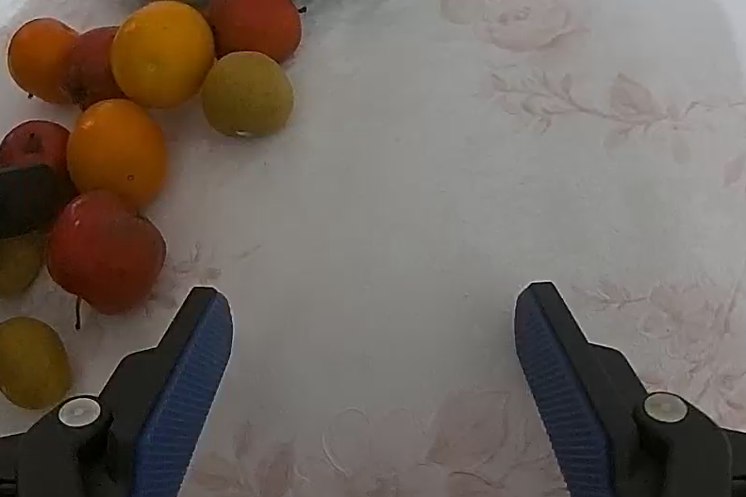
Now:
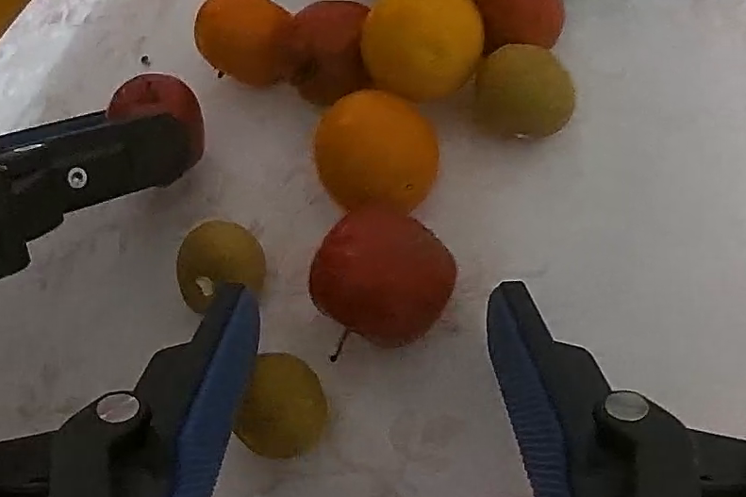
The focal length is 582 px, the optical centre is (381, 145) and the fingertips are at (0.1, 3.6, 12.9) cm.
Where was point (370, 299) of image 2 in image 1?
[88, 273]
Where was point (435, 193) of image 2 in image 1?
[171, 188]
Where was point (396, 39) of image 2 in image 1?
[128, 55]
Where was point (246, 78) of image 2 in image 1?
[48, 98]
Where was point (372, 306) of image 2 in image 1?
[90, 279]
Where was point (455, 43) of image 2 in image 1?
[174, 56]
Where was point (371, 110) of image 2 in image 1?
[107, 116]
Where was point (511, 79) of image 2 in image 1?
[219, 82]
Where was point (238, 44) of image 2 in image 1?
[38, 69]
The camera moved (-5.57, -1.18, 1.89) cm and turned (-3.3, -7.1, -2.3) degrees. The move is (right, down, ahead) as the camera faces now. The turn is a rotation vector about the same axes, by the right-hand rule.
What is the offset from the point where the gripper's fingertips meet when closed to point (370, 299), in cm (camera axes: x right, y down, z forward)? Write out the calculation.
Match in image 1: (88, 273)
Lens distortion: too large to triangulate
Depth by eye ≈ 11.7 cm
Right of the camera = (x − centre x) × depth / focal length = (370 − 381) × 11.7 / 582 = -0.2 cm
Down from the camera = (y − centre y) × depth / focal length = (299 − 145) × 11.7 / 582 = 3.1 cm
Offset = (right, down, depth) − fingertips = (-0.2, 3.1, 11.7) − (0.1, 3.6, 12.9) = (-0.3, -0.5, -1.2) cm
Between the fingers? yes
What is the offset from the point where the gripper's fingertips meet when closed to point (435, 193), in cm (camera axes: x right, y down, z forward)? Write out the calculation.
Match in image 1: (171, 188)
Lens distortion: small
With the camera's turn undone = (171, 188) rotated by (3.3, 7.1, 2.3) degrees = (249, 147)
Disparity in x = 249 − 435 = -186 px
Pixels from centre = 249 − 381 = -132 px
Depth = (focal length × move right − pixels from centre × move ahead) / disparity = (582 × (-5.57) − (-132) × 1.89) / (-186) = (-3241.74 − (-249.48)) / (-186) = -2992.26 / (-186) = 16.1 cm
Right of the camera = (x − centre x) × depth / focal length = (435 − 381) × 16.1 / 582 = 1.5 cm
Down from the camera = (y − centre y) × depth / focal length = (193 − 145) × 16.1 / 582 = 1.3 cm
Offset = (right, down, depth) − fingertips = (1.5, 1.3, 16.1) − (0.1, 3.6, 12.9) = (1.4, -2.3, 3.2) cm
Between the fingers? no
